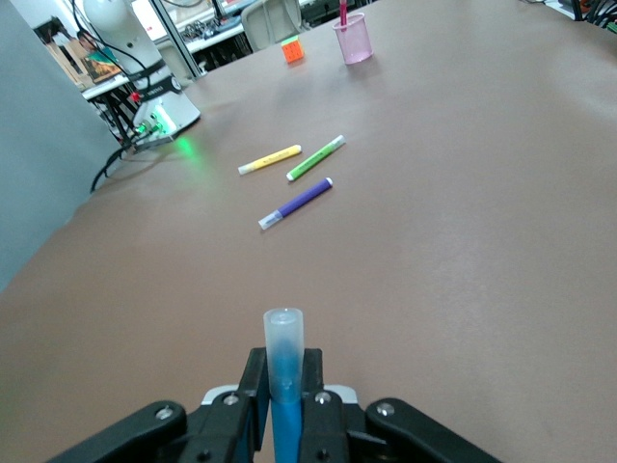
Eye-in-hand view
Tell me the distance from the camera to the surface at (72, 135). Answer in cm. 105.8 cm
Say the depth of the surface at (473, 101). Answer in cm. 63.2 cm
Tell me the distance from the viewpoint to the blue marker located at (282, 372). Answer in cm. 14.1 cm
